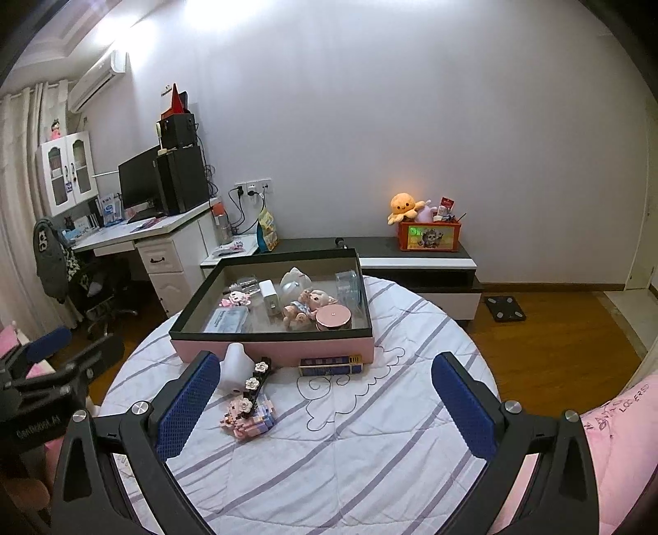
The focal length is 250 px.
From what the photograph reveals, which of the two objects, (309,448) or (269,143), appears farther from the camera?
(269,143)

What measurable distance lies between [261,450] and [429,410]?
187mm

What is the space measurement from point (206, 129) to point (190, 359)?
152.8 centimetres

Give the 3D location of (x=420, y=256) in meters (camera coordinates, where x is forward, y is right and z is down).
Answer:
(1.217, 0.488, -0.129)

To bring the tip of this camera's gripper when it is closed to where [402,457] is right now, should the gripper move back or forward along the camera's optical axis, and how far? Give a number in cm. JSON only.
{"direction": "forward", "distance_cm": 6.7}

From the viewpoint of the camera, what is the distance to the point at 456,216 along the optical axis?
1348 millimetres

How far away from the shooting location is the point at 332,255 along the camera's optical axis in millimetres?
494

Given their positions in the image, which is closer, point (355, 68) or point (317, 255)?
point (317, 255)

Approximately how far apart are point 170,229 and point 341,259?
1006 millimetres

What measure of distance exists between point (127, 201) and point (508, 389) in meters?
2.644

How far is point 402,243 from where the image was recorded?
1.287m

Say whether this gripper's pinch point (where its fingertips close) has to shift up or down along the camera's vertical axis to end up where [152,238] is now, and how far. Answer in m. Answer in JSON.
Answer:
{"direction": "up", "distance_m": 0.264}

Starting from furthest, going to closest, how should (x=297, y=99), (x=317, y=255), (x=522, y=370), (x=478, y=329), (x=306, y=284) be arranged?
(x=478, y=329), (x=297, y=99), (x=522, y=370), (x=317, y=255), (x=306, y=284)

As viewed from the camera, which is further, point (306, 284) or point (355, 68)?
point (355, 68)

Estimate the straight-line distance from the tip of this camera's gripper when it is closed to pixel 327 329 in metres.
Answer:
0.177

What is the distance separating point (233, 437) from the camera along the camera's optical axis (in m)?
0.231

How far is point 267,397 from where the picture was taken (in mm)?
279

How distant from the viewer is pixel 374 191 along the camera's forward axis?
4.471 feet

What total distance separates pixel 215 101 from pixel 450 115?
4.551ft

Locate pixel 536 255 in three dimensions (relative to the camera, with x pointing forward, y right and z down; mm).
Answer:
(1338, 1528, -192)

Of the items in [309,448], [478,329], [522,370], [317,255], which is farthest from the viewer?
[478,329]

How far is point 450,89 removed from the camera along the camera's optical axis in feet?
3.145

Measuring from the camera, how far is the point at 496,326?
1251 millimetres

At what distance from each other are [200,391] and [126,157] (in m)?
2.284

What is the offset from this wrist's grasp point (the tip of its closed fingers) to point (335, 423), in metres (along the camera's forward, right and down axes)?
(0.114, 0.012, 0.116)

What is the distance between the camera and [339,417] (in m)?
0.250

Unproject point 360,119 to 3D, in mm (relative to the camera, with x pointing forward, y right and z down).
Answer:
(1157, 199, -878)
